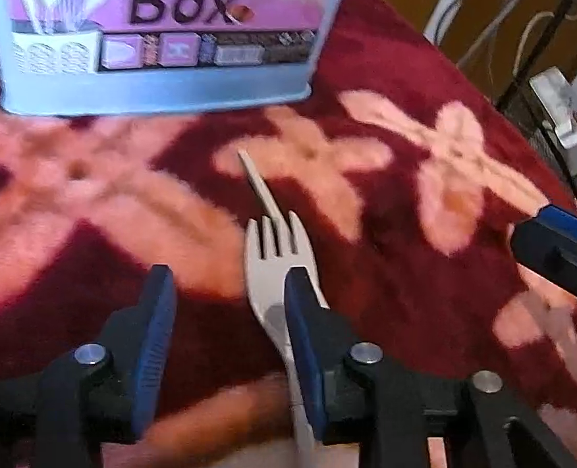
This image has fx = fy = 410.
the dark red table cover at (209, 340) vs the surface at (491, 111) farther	surface at (491, 111)
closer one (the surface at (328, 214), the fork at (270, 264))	fork at (270, 264)
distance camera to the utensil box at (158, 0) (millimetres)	150
